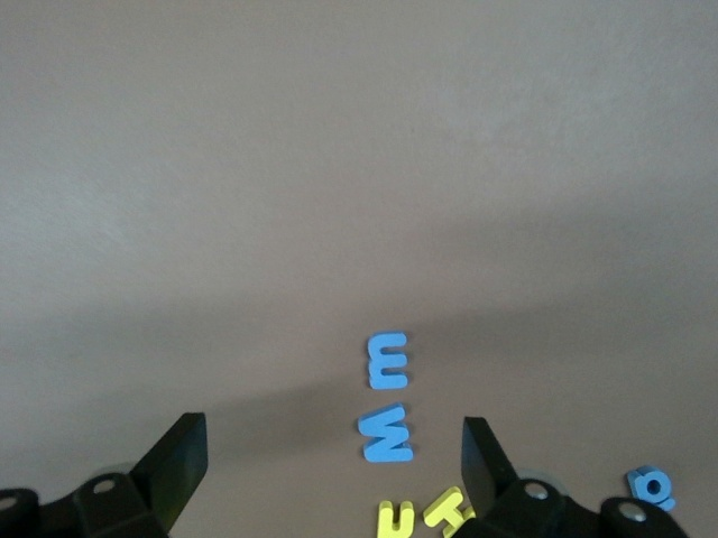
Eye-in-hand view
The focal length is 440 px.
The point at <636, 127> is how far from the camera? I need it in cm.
26.8 centimetres

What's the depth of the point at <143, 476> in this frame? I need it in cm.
11.4 centimetres

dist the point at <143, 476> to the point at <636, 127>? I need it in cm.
31.2 centimetres

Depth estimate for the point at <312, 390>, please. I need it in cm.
28.5 centimetres

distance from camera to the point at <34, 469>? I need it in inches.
11.3 inches

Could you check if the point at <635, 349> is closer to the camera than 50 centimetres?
yes

